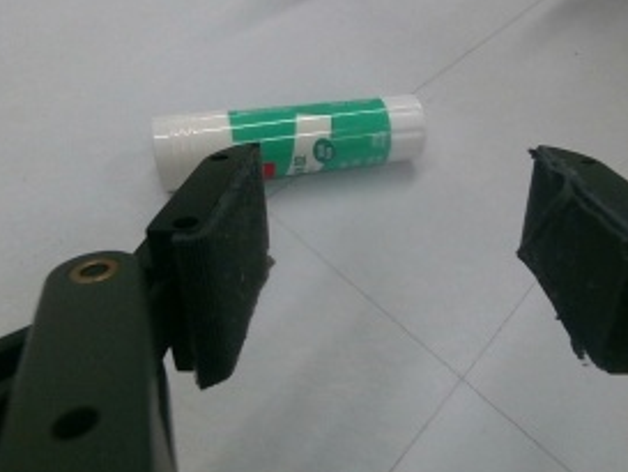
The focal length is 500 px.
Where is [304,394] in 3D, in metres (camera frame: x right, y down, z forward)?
(-0.002, 0.047, 0.148)

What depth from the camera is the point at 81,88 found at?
8.33 inches

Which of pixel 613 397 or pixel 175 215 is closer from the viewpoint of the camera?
pixel 175 215

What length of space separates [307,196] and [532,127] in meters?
0.109

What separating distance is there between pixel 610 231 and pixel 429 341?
90 mm

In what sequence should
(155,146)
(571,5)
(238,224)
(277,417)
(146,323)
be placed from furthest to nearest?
(571,5) → (155,146) → (277,417) → (238,224) → (146,323)

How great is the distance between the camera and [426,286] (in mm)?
170

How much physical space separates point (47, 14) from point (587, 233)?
248 mm

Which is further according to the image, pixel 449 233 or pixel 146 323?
pixel 449 233

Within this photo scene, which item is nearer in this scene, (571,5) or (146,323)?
(146,323)

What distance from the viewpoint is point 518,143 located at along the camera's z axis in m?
0.209

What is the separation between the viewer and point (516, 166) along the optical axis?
0.202 metres

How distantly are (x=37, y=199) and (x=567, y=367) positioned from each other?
7.37 inches

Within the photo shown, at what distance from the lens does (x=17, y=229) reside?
17.4cm

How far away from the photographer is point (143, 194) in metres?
0.184

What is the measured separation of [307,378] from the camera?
15.1cm

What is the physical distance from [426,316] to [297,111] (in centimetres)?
8.4

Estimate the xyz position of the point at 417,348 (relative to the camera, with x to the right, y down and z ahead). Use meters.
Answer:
(0.033, 0.036, 0.157)

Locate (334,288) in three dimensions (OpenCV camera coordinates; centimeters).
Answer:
(0.7, 1.8, 16.7)

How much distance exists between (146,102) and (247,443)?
14.0 centimetres

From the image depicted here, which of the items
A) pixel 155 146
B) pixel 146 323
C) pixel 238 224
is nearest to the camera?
pixel 146 323

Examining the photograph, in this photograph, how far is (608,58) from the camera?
0.248 m

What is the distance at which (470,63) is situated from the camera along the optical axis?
0.778ft
